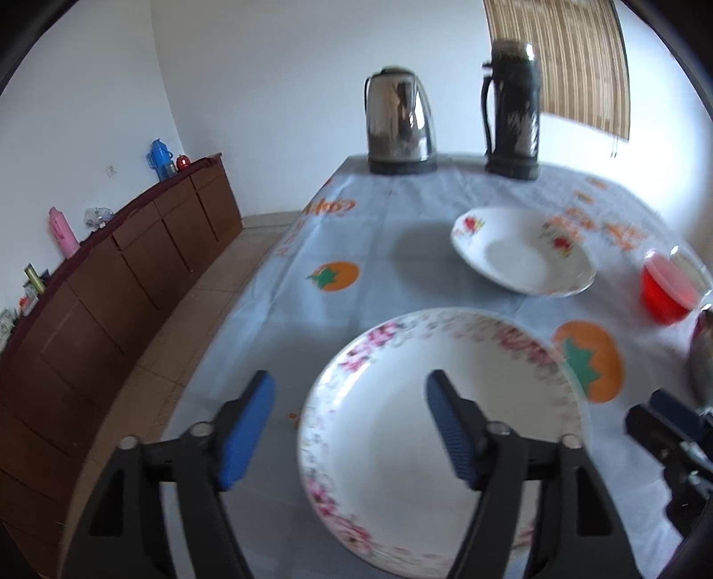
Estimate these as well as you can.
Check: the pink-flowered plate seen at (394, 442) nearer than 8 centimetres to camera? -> no
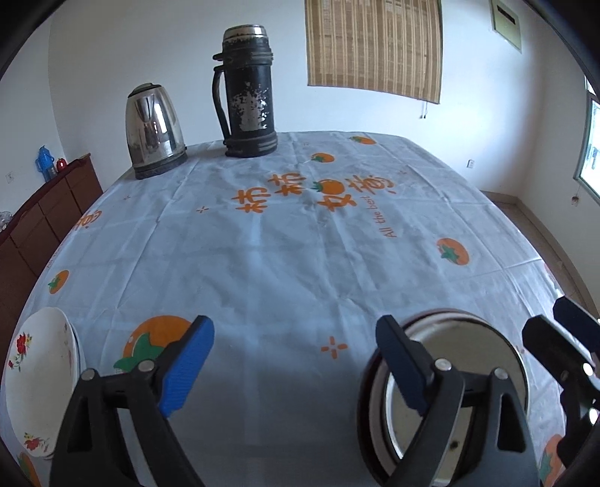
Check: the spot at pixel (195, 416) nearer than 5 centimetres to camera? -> no
